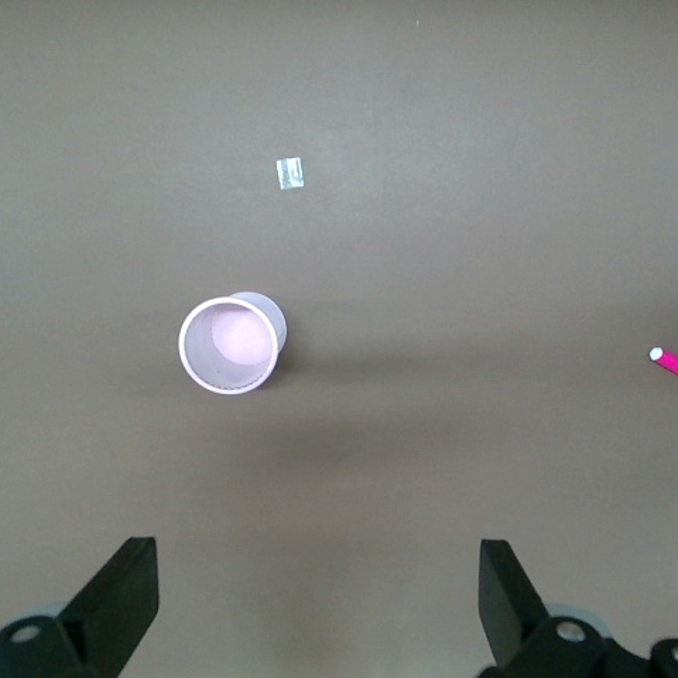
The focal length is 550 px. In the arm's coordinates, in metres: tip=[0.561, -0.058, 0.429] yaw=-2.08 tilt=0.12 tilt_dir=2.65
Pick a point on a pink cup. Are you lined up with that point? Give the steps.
Pink cup: pixel (230, 345)
Spot straight below the gripper: (344, 319)
Gap right in the image: about -0.122 m
Gap up in the image: about -0.024 m
Image right, in the arm's axes = (cos(yaw), sin(yaw)) = (cos(-2.08), sin(-2.08)) = (-0.487, -0.873)
Image up, in the arm's axes = (-sin(yaw), cos(yaw)) = (0.873, -0.487)
Move = gap right * image right + gap up * image up = -0.122 * (-0.487, -0.873) + (-0.024) * (0.873, -0.487) = (0.038, 0.118) m
Goal = tip + move = (0.561, -0.058) + (0.038, 0.118) = (0.599, 0.060) m
Distance to move = sqrt(0.038^2 + 0.118^2) = 0.124 m
Lined up (within 0.02 m)? 0.124 >= 0.02, so no
